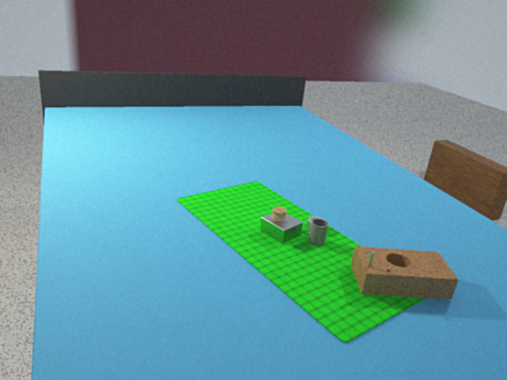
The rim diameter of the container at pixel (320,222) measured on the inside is 3.2 cm.
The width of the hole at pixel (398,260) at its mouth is 4.6 cm.
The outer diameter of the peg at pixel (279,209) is 3.0 cm.
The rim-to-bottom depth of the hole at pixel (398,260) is 2.4 cm.
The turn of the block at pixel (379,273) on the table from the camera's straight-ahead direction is 86 degrees.
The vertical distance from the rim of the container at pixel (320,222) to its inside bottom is 4.3 cm.
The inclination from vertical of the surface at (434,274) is 88 degrees.
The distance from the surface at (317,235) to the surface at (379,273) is 17.5 cm.
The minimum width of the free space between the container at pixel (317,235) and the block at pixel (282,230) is 2.0 cm.
